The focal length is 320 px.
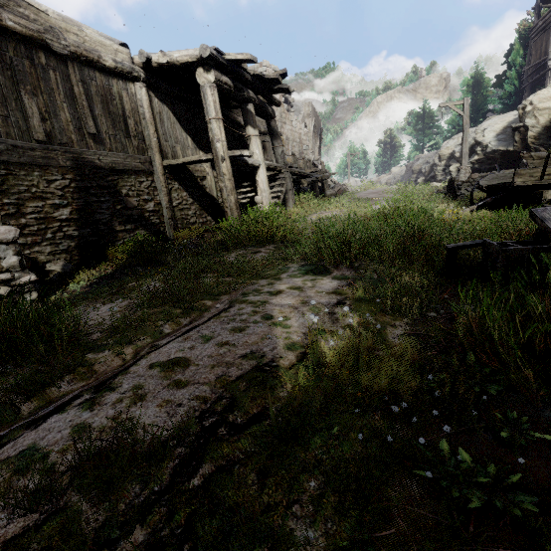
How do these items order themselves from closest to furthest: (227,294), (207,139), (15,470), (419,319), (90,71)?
(15,470)
(419,319)
(227,294)
(90,71)
(207,139)

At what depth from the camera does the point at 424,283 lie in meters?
3.69

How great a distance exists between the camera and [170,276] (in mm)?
4938

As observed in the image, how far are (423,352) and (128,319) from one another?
2.99 metres

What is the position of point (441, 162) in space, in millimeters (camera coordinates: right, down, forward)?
(14183, -9663, 26118)

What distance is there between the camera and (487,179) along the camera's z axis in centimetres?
844

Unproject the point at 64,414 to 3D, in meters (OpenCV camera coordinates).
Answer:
(-1.36, 0.89, 2.18)

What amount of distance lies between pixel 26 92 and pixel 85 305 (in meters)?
5.02

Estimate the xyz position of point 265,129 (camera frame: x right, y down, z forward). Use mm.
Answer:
(-528, -7794, 16722)

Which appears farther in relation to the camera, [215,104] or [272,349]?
[215,104]

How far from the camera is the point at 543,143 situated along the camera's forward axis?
650 inches

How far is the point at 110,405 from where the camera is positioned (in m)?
2.19

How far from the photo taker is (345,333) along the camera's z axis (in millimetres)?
2673

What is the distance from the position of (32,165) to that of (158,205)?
10.7 feet

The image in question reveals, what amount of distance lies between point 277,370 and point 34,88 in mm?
7811

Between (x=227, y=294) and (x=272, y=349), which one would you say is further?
(x=227, y=294)

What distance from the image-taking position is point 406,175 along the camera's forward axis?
43.1 m

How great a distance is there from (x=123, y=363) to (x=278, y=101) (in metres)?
12.5

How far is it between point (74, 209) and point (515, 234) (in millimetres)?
8312

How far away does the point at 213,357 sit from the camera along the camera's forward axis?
2.58 meters

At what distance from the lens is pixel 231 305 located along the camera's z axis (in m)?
3.65

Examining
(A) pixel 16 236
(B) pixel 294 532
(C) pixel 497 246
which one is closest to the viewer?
(B) pixel 294 532
